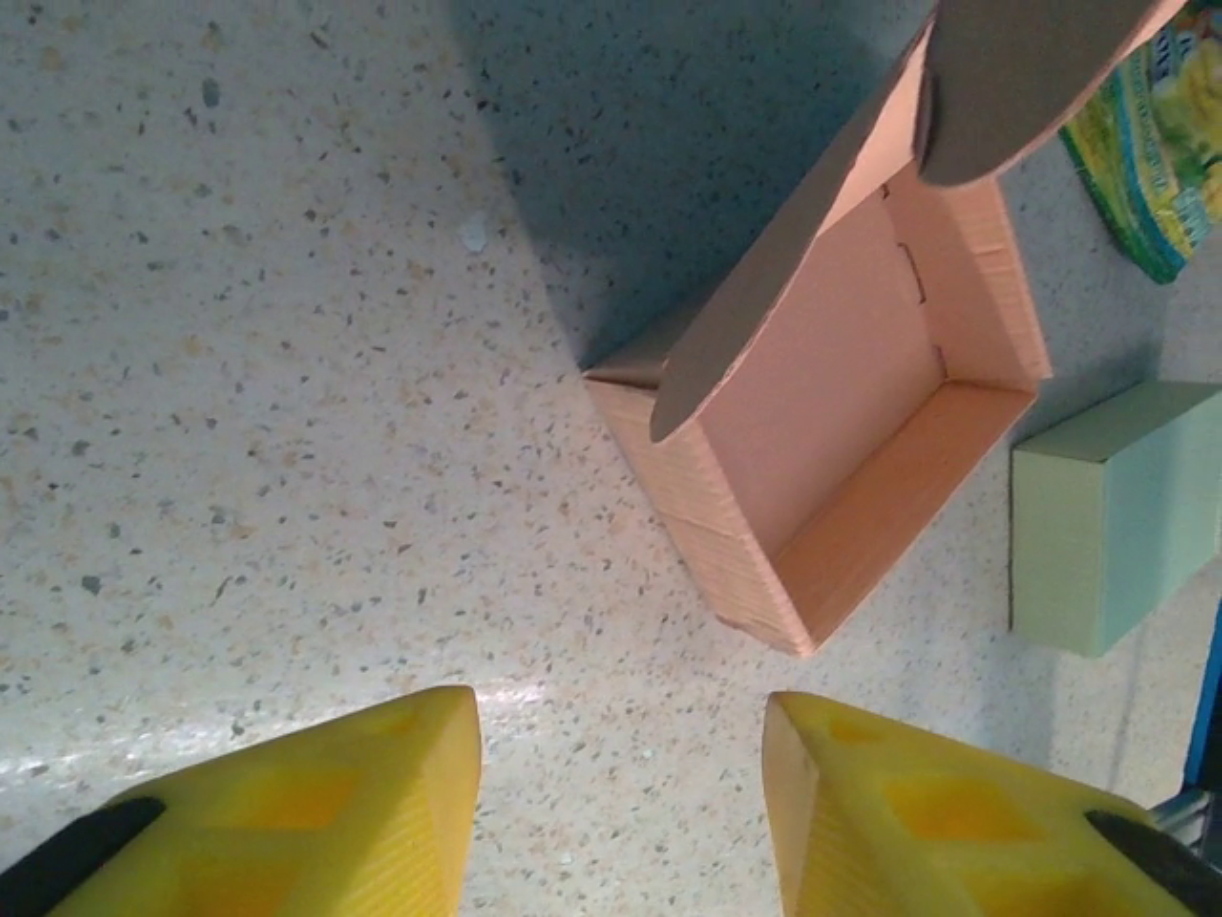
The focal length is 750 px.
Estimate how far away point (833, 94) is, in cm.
25.5
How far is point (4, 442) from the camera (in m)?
0.14
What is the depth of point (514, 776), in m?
0.22
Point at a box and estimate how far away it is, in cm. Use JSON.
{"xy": [1117, 488], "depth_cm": 33.5}
